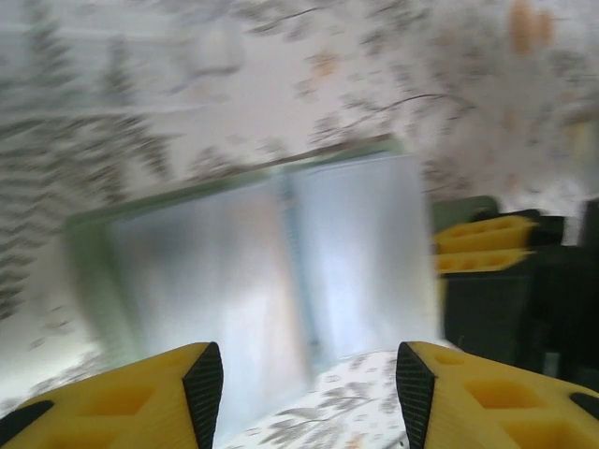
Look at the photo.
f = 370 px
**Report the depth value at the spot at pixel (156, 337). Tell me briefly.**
The camera is 13.0cm from the spot at pixel (156, 337).

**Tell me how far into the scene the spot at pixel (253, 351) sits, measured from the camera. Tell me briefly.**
Roughly 15.1cm from the viewpoint.

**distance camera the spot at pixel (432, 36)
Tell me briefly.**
The spot at pixel (432, 36) sits about 20.8cm away.

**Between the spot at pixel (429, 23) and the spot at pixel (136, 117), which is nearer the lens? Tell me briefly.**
Should be the spot at pixel (136, 117).

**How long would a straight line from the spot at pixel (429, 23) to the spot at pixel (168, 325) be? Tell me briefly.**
I'd say 20.6cm.

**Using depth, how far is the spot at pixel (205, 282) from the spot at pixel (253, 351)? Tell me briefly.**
Somewhere around 3.8cm.

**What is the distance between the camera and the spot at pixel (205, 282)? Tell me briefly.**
Estimated at 13.7cm.

